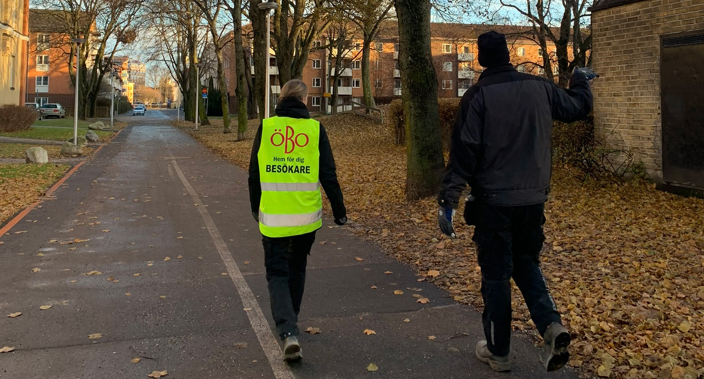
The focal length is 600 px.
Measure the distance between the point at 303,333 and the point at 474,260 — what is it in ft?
9.54

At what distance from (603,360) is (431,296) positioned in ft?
6.13

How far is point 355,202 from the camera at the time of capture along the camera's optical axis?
11.4m

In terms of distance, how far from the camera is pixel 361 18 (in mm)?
26391

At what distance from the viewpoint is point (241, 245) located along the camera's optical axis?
795cm

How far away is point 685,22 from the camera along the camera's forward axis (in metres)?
10.3

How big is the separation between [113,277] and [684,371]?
537cm

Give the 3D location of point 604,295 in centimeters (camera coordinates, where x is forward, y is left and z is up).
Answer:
(560, -236, -99)

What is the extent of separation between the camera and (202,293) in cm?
579

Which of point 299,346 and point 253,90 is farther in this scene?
point 253,90

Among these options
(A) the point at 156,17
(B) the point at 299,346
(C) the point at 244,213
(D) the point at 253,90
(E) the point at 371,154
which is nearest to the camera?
(B) the point at 299,346

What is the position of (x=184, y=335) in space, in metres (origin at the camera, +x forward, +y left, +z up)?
(4.71, 1.32, -1.15)

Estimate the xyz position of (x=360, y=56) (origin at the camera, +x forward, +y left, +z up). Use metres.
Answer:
(75.12, -1.06, 16.66)

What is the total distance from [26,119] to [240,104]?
10.1 meters

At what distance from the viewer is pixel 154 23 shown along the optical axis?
104ft

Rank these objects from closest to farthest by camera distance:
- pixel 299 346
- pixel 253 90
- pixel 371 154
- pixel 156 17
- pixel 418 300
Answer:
pixel 299 346, pixel 418 300, pixel 371 154, pixel 156 17, pixel 253 90

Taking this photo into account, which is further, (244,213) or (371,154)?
(371,154)

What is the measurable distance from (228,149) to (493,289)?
70.3 feet

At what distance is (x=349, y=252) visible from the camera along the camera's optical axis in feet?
24.9

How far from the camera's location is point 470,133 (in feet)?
12.3

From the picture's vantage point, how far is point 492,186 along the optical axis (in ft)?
12.3

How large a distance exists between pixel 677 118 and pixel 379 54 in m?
56.8
